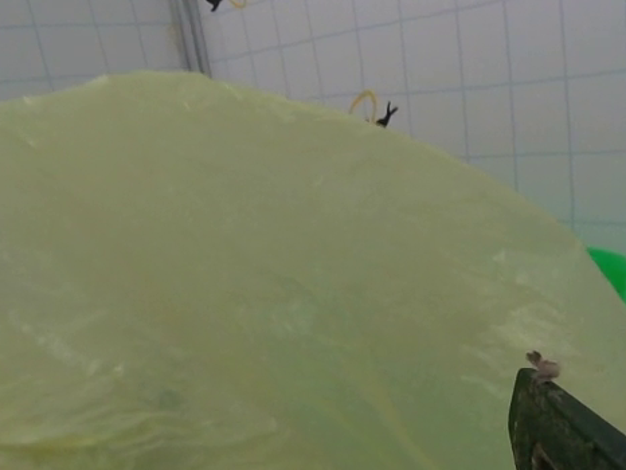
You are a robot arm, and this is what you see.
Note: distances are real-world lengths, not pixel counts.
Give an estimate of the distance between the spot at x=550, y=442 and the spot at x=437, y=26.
approximately 634 mm
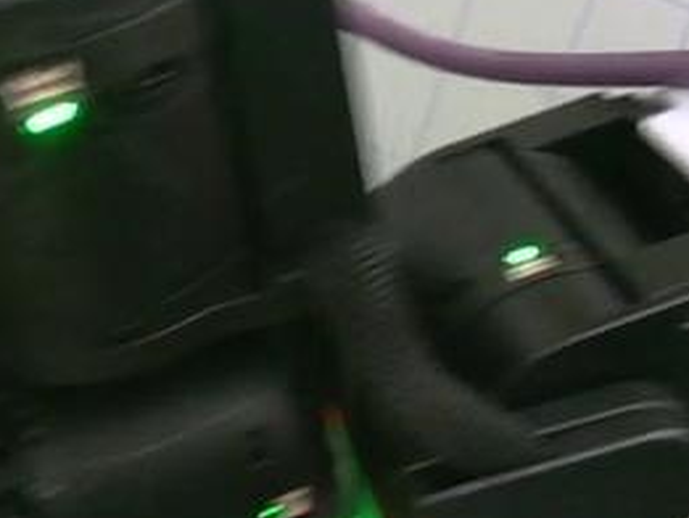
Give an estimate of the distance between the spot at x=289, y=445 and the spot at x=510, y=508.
approximately 36 mm
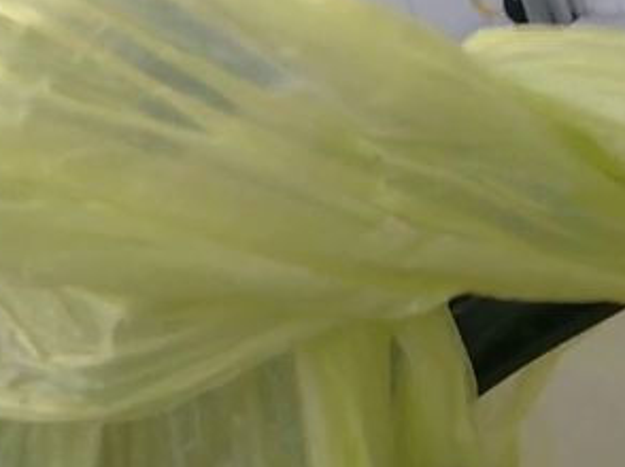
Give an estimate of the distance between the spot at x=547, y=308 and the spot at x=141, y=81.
approximately 65 mm
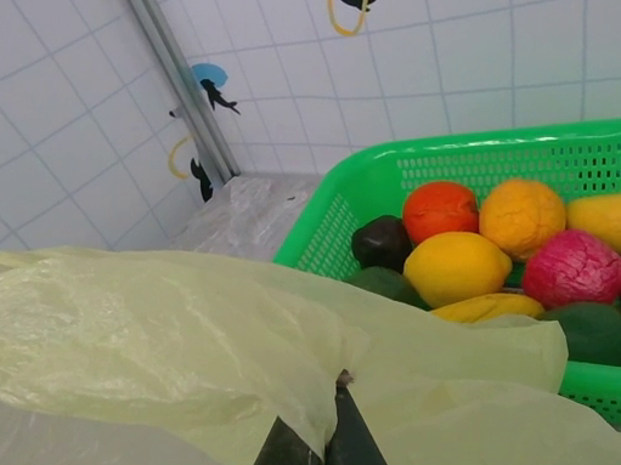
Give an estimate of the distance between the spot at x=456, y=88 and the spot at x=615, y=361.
approximately 340 mm
